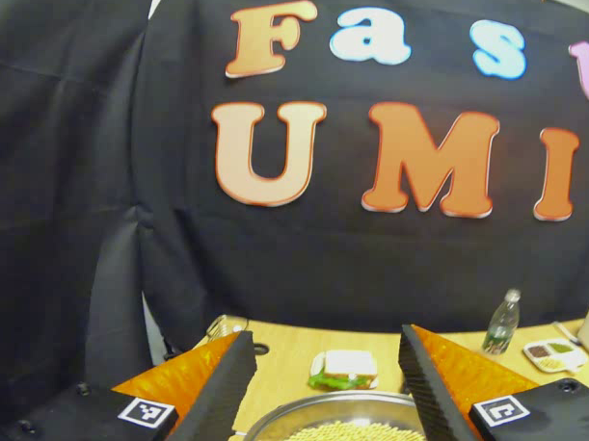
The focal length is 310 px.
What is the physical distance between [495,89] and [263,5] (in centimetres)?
75.4

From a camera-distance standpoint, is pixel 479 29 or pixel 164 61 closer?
pixel 479 29

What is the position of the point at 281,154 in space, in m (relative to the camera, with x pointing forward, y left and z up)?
(0.789, 0.035, 0.195)

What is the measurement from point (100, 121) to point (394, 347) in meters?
1.08

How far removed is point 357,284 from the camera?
32.56 inches

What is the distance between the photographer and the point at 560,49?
562mm

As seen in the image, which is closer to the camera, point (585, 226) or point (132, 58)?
point (585, 226)

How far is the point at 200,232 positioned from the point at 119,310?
1.237 ft

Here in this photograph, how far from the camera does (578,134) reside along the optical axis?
60.4cm

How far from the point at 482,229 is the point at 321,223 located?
44.9 cm

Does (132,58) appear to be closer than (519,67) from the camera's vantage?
No

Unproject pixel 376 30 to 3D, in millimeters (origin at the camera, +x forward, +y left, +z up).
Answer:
(687, -218, 603)

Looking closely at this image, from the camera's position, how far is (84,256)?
698 millimetres

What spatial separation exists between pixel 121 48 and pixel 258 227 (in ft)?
2.64

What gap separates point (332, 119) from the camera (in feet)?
2.46

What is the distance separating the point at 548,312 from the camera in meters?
0.71

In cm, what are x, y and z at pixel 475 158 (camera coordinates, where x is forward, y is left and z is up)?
(70.7, -48.3, 18.3)

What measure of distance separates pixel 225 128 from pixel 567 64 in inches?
44.21

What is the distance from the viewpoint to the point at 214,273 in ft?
2.93

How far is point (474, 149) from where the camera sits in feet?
2.31

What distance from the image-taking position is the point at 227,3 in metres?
0.74
